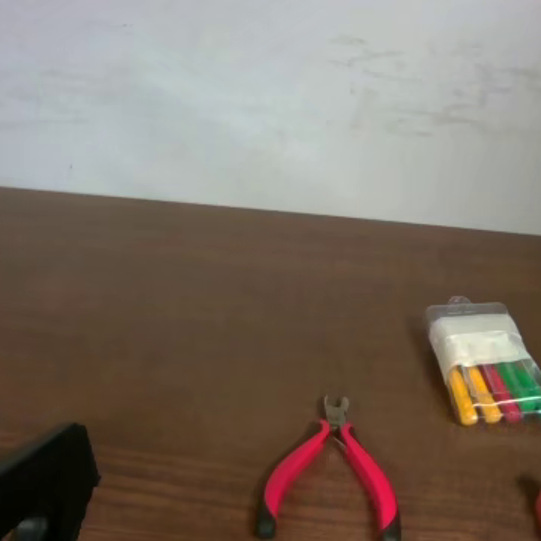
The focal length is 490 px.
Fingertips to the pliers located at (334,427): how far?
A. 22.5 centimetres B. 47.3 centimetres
A. 22.5 centimetres
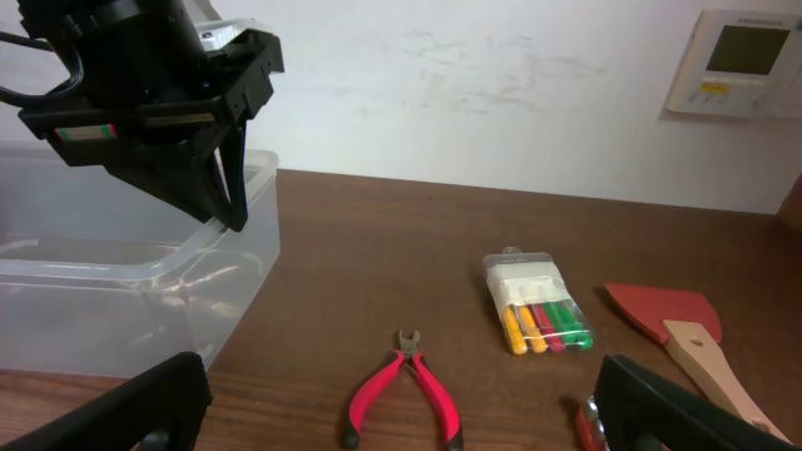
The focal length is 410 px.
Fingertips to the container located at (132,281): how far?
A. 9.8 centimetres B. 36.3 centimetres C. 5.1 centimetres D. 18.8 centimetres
D. 18.8 centimetres
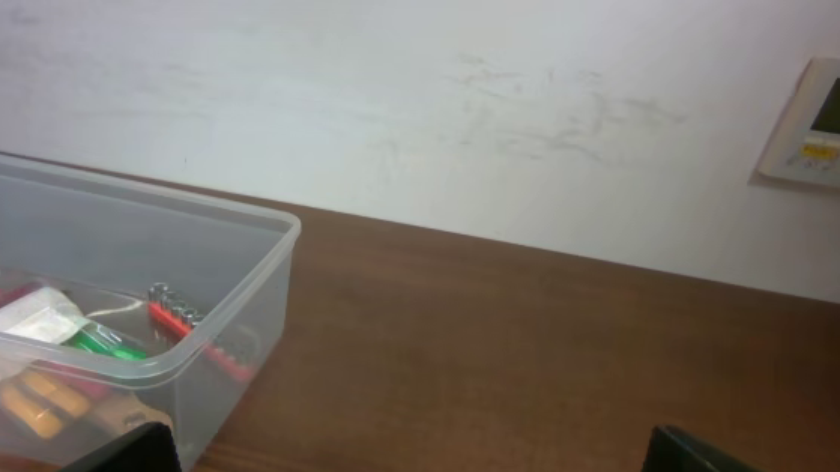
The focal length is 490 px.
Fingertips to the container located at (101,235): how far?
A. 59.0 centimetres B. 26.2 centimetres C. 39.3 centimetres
C. 39.3 centimetres
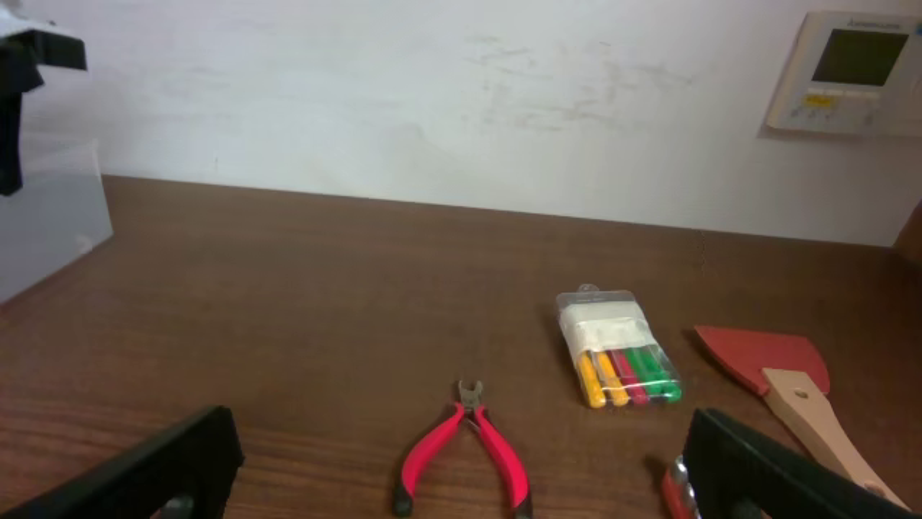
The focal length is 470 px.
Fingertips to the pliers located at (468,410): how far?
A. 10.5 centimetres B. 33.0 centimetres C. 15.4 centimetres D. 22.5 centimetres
D. 22.5 centimetres
